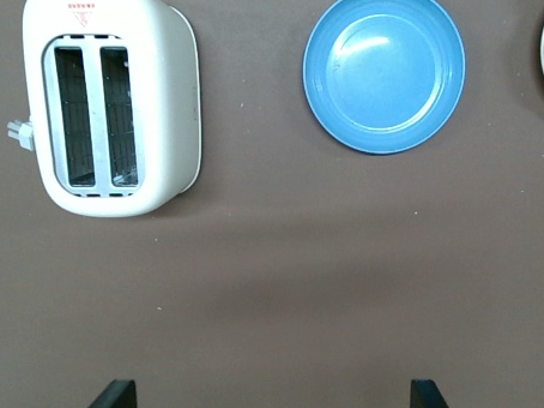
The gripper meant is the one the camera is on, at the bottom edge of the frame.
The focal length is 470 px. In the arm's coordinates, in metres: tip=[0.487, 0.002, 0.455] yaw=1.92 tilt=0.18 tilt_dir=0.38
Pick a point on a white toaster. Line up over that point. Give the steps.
White toaster: pixel (113, 131)
Spot straight below the gripper: (294, 168)
Offset right in the image ≈ -0.176 m
Offset up in the image ≈ 0.066 m
Image right, in the arm's axes = (cos(yaw), sin(yaw)) = (cos(1.92), sin(1.92)) = (-0.342, 0.940)
Image up, in the arm's axes = (-sin(yaw), cos(yaw)) = (-0.940, -0.342)
Move = offset right · image right + offset up · image up = -0.176 · (-0.342, 0.940) + 0.066 · (-0.940, -0.342) = (-0.002, -0.188) m
Goal = tip + move = (0.487, 0.002) + (-0.002, -0.188) = (0.485, -0.186) m
Distance to move = √((-0.002)² + (-0.188)²) = 0.188 m
Lined up to begin with (within 0.02 m)? 0.188 ≥ 0.02, so no
